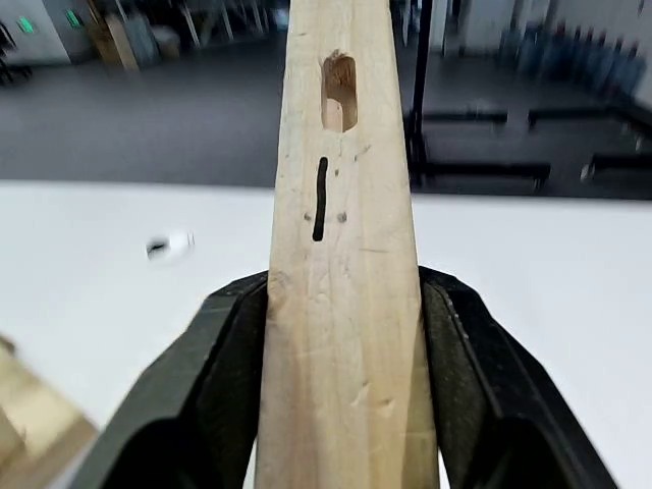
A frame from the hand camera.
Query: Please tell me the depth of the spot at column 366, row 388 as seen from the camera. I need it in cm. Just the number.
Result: 7.2
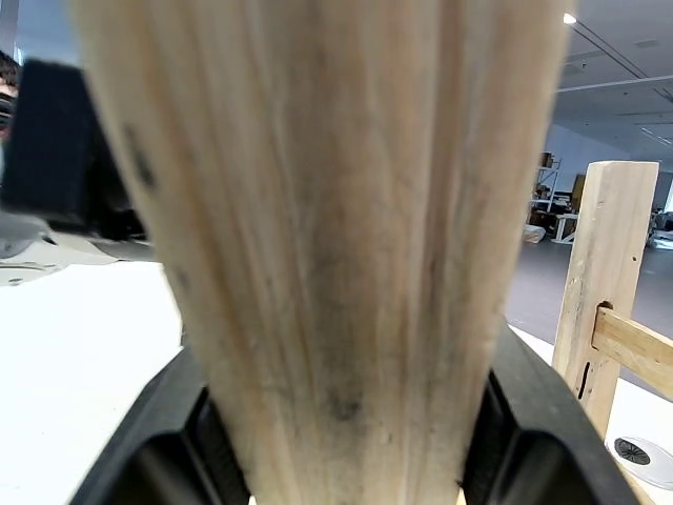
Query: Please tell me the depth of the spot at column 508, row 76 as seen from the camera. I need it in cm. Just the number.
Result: 4.0
